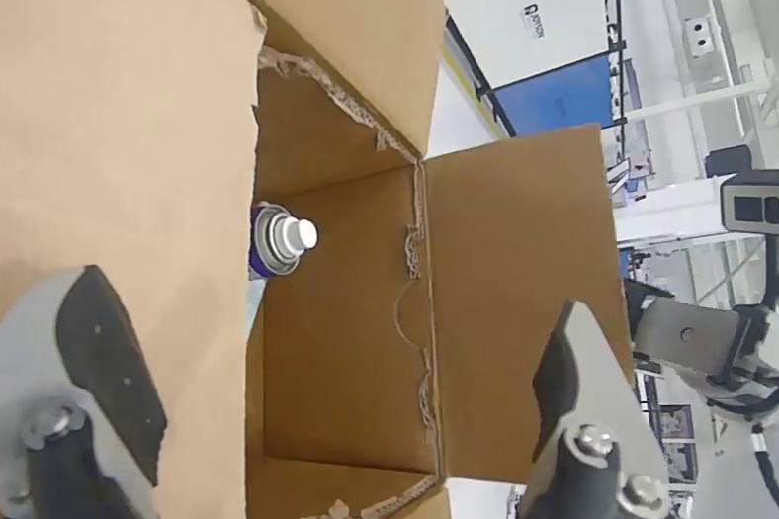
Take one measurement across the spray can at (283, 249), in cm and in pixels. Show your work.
Actual size ≈ 4.1 cm
Endpoints: (282, 276), (285, 208)
Apparent size = √((285 - 282)² + (276 - 208)²) = 68 px
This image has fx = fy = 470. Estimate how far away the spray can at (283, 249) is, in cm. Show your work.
Distance from the camera = focal length × actual size / apparent size = 470 × 4.1 / 68 = 28.3 cm
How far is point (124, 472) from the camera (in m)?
0.082
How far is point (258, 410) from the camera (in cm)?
40.0
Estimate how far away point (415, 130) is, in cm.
33.3
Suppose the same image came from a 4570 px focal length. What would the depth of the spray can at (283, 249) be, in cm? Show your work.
Distance from the camera = focal length × actual size / apparent size = 4570 × 4.1 / 68 = 275.5 cm
